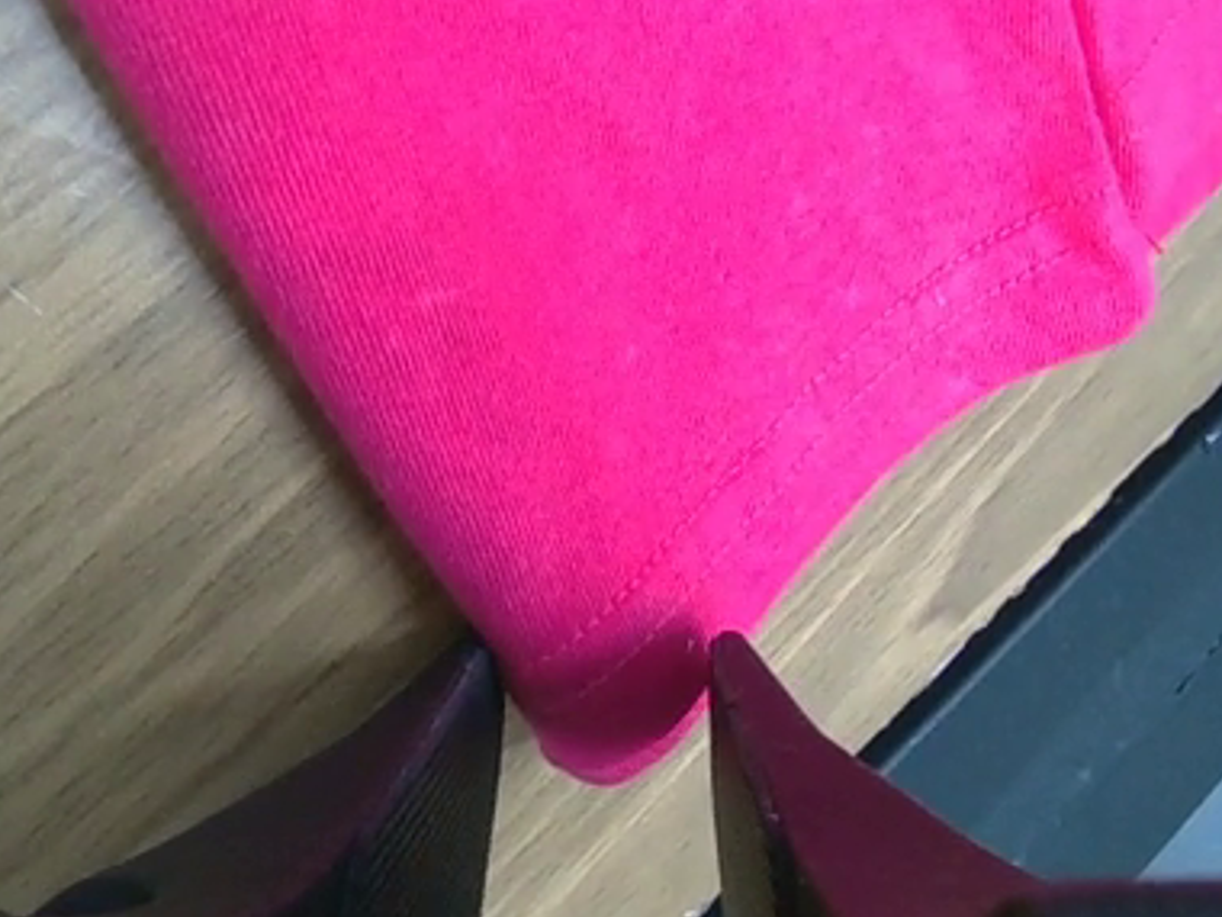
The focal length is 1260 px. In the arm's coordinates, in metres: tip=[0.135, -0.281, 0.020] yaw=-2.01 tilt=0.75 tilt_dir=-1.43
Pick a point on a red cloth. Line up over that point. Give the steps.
Red cloth: pixel (664, 94)
Where the gripper would land: (594, 653)
Offset right in the image ≈ 0.013 m
Offset up in the image ≈ 0.061 m
Image right, in the arm's axes = (cos(yaw), sin(yaw)) = (cos(-2.01), sin(-2.01)) = (-0.425, -0.905)
Image up, in the arm's axes = (-sin(yaw), cos(yaw)) = (0.905, -0.425)
Move = offset right × image right + offset up × image up = 0.013 × (-0.425, -0.905) + 0.061 × (0.905, -0.425) = (0.050, -0.038) m
Target = tip + move = (0.135, -0.281) + (0.050, -0.038) = (0.185, -0.319) m
Distance to move = √(0.050² + (-0.038)²) = 0.063 m
Lined up before moving (within 0.02 m)? 0.063 ≥ 0.02, so no
